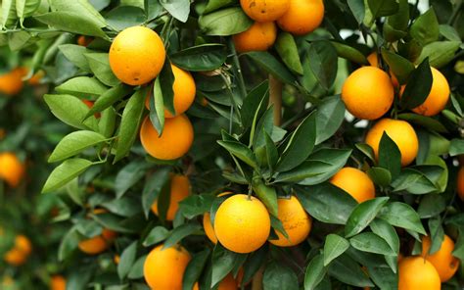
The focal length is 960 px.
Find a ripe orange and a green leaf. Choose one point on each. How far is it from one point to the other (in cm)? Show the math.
Ripe orange: pixel (137, 55), depth ~ 115.3 cm
Green leaf: pixel (130, 123), depth ~ 119.3 cm
Offset in the image plane ~ 8.2 cm
Depth offset = 119.3 - 115.3 = 4.0 cm
Straight-line distance = sqrt(offset in the image plane**2 + depth offset**2) = sqrt(8.2**2 + 4.0**2) = 9.1 cm
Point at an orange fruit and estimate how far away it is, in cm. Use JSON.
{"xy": [242, 223], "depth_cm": 114.9}
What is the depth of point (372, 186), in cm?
127.2
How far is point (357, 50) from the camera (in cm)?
133.0
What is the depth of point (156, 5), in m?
1.231
